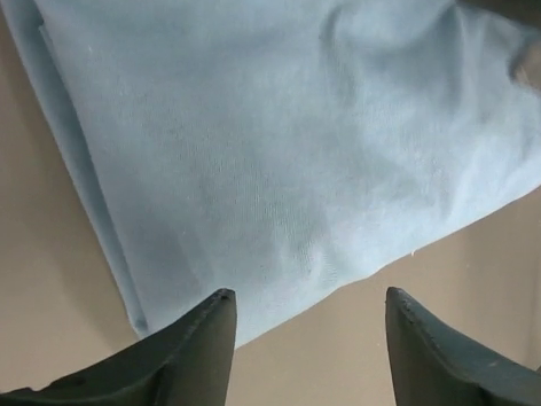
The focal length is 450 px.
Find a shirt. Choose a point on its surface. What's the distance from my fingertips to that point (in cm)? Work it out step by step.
Where the fingertips would meet: at (309, 299), depth ≈ 14.9 cm
Shirt: at (276, 115), depth ≈ 16.1 cm
Forward = object depth − fingertip depth = 16.1 − 14.9 = 1.2 cm
Right of the fingertips ≈ -1.1 cm
Down from the fingertips ≈ -6.5 cm
Total distance = √(forward² + right² + down²) = √(1.2² + (-1.1)² + (-6.5)²) = 6.7 cm
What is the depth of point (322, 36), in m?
0.16
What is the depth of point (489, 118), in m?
0.21
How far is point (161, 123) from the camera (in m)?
0.14
